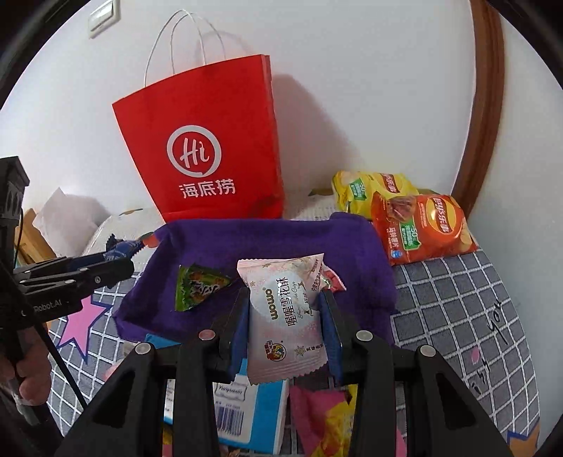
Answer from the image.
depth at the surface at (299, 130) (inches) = 14.6
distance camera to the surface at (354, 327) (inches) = 3.4
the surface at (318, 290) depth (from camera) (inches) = 4.4
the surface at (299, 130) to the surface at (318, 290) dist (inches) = 13.7
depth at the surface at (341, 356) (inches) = 2.8
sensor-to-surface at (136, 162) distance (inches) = 10.6
